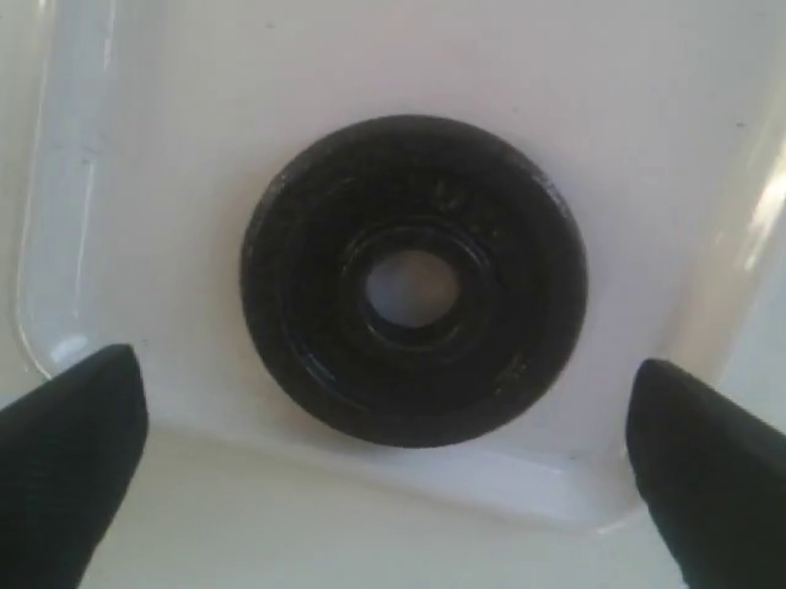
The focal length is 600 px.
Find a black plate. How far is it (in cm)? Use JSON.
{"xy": [413, 279], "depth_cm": 17.6}
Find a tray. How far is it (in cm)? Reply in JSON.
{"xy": [186, 100], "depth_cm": 16.8}
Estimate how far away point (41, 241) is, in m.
0.171
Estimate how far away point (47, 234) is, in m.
0.171
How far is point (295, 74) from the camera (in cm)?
16.6
